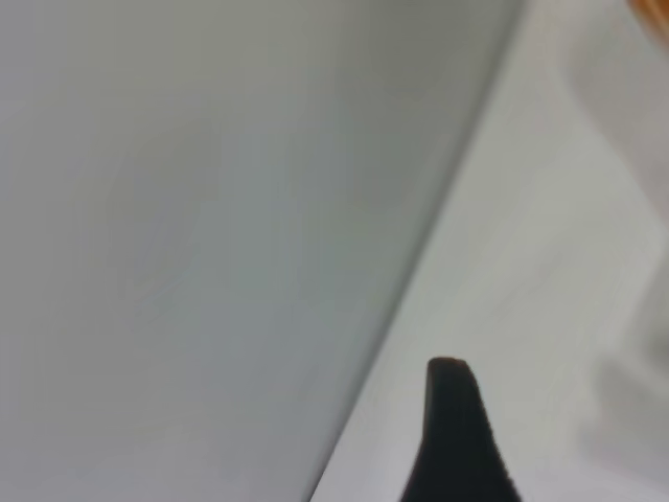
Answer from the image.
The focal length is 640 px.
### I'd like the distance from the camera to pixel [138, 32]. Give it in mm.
~370 mm

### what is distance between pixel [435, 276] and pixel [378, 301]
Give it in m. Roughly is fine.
~0.06 m

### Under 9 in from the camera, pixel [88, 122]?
No

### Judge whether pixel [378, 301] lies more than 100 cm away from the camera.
No

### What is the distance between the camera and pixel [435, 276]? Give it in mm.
~521 mm

